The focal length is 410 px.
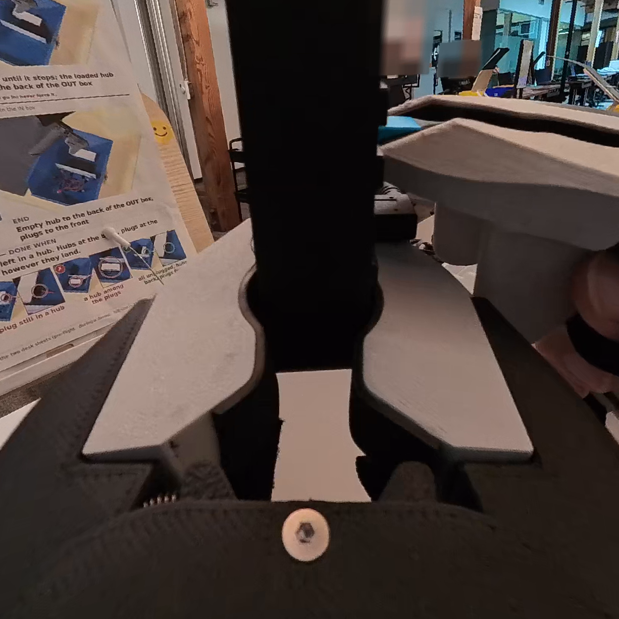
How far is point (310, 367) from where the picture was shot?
0.327ft

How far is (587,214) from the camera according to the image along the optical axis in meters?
0.080

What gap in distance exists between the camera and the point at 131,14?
3336 millimetres

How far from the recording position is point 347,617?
49 millimetres

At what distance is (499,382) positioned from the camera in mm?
75

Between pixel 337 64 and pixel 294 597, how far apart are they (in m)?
0.069

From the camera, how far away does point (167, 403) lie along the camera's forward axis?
0.242ft

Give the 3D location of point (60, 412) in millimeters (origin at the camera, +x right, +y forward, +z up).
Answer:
(-42, 73, -16)

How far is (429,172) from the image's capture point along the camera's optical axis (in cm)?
8.6

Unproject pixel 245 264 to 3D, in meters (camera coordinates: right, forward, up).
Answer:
(-0.016, 0.104, 0.012)

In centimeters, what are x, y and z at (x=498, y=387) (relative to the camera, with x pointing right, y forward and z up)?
(3.4, 7.4, -1.3)

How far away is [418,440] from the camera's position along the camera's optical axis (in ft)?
0.224

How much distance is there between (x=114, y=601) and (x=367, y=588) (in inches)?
1.10

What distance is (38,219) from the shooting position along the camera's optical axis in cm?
33.4
